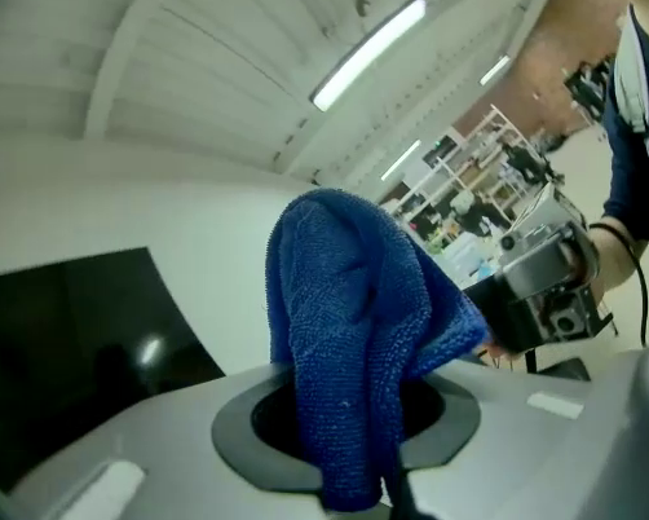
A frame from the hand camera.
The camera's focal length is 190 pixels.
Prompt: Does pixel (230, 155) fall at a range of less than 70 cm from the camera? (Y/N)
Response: N

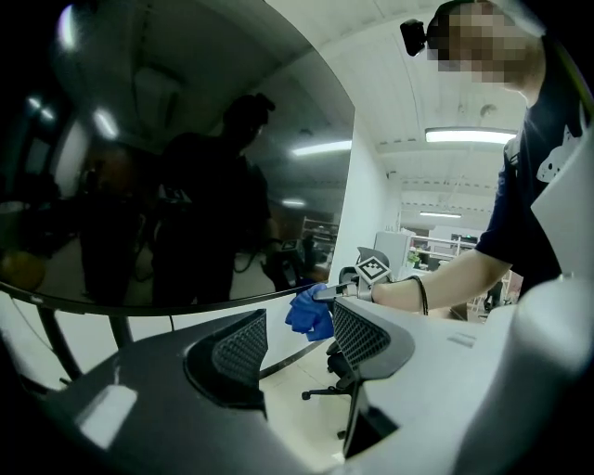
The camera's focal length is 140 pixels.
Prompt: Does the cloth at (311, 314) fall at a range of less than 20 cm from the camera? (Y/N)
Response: N

